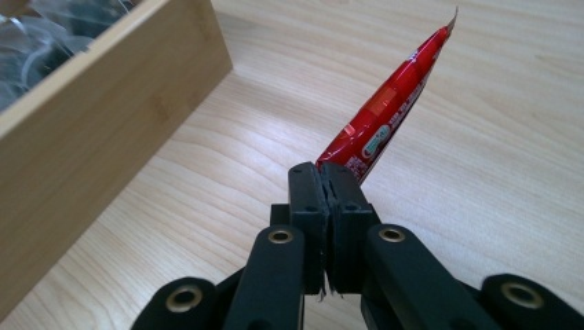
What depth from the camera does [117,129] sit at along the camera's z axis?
17.4 cm

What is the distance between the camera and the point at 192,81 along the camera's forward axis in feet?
0.689

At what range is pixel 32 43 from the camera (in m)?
0.165

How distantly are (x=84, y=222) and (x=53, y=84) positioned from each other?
8.4 centimetres

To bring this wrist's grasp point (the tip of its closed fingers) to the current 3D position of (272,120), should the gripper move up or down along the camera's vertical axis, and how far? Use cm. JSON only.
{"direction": "up", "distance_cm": 3.8}

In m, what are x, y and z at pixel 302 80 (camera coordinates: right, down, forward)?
(0.008, -0.064, 0.226)

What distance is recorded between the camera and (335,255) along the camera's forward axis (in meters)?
0.077

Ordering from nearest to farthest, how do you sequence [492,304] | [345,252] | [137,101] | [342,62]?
[492,304] < [345,252] < [137,101] < [342,62]

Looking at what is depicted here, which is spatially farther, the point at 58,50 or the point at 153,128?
the point at 153,128

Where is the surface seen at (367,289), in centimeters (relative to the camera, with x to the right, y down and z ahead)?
(1.9, 3.1, 7.4)

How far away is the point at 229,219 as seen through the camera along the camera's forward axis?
6.97 inches

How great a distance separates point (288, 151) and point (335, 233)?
0.122 meters

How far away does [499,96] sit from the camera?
200 millimetres

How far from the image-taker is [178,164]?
0.200 meters

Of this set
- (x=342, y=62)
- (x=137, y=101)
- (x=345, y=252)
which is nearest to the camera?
(x=345, y=252)

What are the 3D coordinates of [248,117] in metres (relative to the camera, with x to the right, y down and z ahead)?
(-0.031, -0.034, 0.214)

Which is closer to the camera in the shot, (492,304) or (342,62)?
(492,304)

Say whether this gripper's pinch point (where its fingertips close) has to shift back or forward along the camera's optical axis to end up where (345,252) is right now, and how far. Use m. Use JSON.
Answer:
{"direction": "back", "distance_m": 0.036}

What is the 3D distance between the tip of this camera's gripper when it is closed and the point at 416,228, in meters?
0.083

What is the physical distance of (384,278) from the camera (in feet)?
0.198

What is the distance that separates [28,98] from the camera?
13.6 centimetres

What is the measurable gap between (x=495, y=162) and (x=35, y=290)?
0.902 feet

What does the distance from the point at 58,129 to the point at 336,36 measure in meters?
0.204

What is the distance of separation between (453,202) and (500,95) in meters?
0.090

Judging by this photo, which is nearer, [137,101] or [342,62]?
[137,101]

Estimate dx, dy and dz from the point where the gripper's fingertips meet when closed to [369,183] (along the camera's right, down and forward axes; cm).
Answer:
(3.8, 0.5, 6.6)

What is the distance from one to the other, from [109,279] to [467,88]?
0.840 feet
